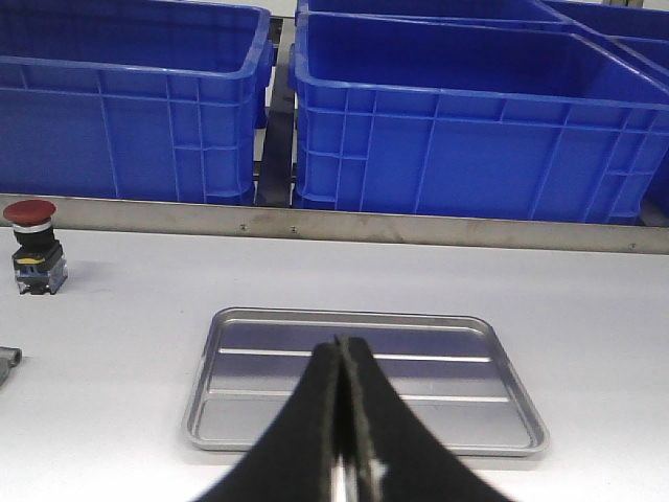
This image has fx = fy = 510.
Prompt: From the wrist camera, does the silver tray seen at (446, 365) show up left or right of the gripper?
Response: Right, that's it.

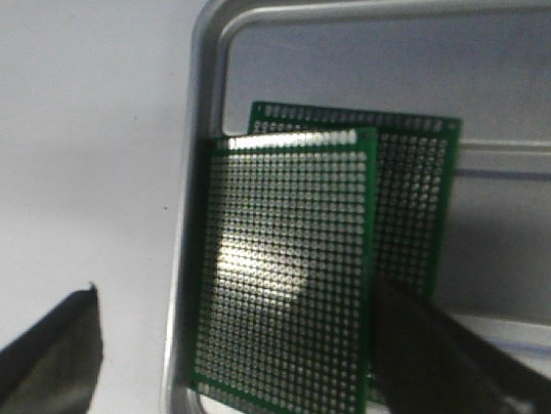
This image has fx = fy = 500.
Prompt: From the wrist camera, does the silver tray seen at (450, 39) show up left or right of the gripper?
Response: Right, that's it.

